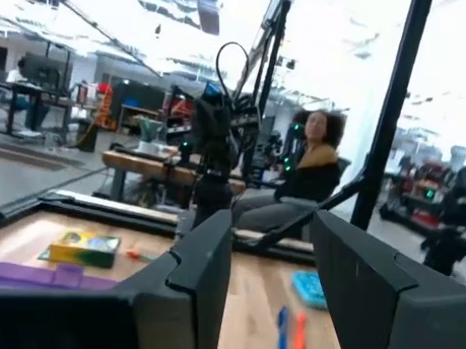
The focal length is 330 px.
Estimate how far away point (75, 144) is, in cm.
534.2
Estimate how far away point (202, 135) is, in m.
0.667
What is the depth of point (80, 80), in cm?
517.6
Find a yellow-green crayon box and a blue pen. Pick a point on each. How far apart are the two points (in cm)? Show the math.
Yellow-green crayon box: pixel (84, 248), depth: about 55.0 cm
Blue pen: pixel (282, 317), depth: about 53.7 cm
Difference across the image: about 34.9 cm
Depth difference = 55.0 - 53.7 = 1.3 cm
Straight-line distance = sqrt(difference across the image^2 + depth difference^2) = sqrt(34.9^2 + 1.3^2) = 34.9 cm
